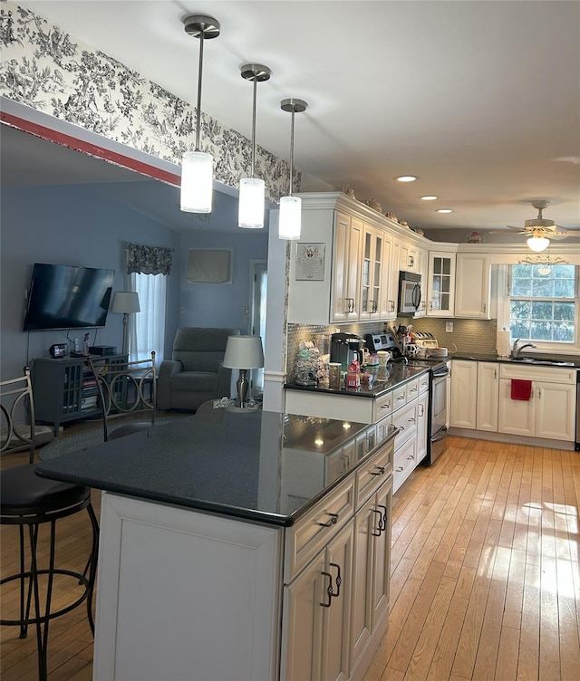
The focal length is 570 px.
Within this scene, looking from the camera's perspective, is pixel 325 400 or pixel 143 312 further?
pixel 325 400

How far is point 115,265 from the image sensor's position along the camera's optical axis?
289 centimetres

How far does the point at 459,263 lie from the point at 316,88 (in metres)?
4.61

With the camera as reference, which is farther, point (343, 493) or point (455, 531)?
point (455, 531)

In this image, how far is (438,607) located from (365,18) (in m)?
2.64

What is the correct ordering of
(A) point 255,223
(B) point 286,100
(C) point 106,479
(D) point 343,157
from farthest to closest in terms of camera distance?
(D) point 343,157, (B) point 286,100, (A) point 255,223, (C) point 106,479

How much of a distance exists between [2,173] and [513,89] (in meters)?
2.16

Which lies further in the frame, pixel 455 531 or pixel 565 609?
pixel 455 531

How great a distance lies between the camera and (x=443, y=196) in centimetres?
492

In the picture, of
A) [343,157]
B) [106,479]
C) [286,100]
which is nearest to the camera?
[106,479]

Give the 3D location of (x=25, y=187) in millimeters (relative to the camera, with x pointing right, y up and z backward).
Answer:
(-1049, 610, -2264)

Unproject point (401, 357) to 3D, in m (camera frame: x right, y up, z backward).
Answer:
(1.16, -0.17, -5.94)

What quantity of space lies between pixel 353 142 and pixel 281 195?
0.73 meters

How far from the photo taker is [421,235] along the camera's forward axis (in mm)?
6145

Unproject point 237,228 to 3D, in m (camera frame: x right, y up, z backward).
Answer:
(-0.39, 0.83, -4.23)

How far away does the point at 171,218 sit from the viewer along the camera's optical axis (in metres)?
3.38

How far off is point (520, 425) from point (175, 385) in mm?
4339

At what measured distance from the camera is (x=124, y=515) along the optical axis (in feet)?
5.85

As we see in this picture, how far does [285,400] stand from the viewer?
409cm

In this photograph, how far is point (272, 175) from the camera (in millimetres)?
3822

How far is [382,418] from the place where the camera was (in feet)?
13.3

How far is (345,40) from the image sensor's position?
2.12 metres

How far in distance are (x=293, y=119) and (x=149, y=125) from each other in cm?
74
